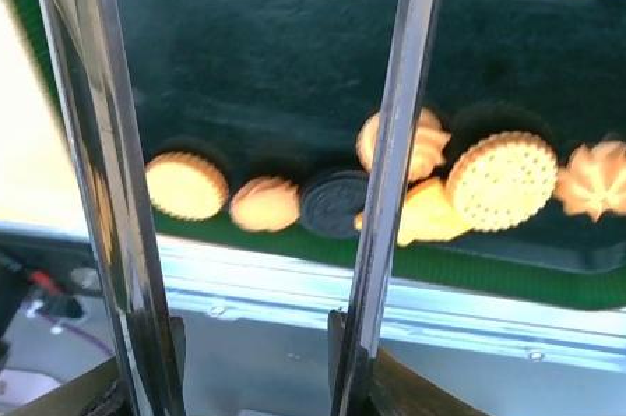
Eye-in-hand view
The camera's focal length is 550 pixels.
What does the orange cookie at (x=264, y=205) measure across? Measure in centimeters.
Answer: Around 3.7 centimetres, I'd say.
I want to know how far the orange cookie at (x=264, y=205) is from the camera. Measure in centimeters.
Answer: About 29.7 centimetres.
